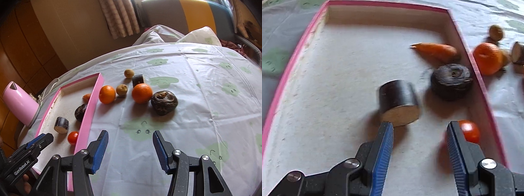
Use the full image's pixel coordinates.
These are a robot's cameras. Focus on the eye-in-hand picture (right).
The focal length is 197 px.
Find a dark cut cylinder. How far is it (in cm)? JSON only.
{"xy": [398, 101], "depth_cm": 15.1}
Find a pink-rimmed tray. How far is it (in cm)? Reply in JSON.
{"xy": [344, 75], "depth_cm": 20.2}
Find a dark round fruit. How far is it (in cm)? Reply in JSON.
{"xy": [451, 81], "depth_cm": 19.1}
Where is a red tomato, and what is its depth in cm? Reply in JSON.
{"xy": [470, 130], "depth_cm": 15.5}
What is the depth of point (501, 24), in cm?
34.3
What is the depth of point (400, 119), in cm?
16.1
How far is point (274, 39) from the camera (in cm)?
22.7
